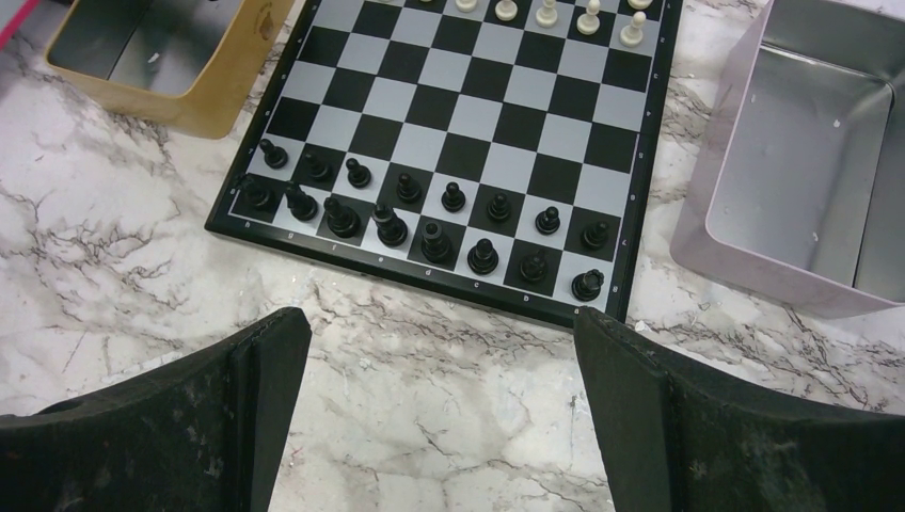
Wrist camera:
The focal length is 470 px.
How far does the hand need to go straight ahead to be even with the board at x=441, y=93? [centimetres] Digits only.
22.2
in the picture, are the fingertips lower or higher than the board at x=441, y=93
lower
